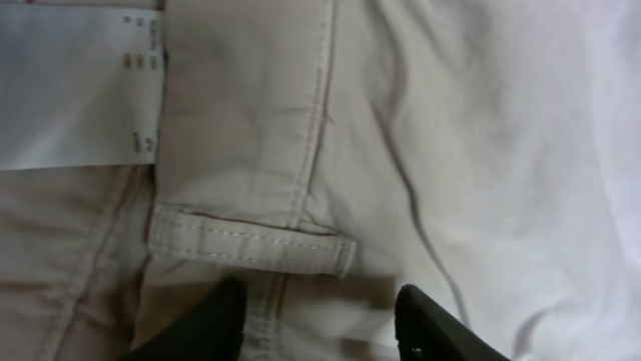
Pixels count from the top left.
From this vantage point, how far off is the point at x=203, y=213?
It's roughly 89 millimetres from the lens.
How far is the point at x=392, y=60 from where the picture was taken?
Depth: 103 millimetres.
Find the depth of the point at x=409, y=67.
Roughly 103 millimetres from the viewpoint.
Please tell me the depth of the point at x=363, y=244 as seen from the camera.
About 101 millimetres.
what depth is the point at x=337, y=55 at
98 millimetres.
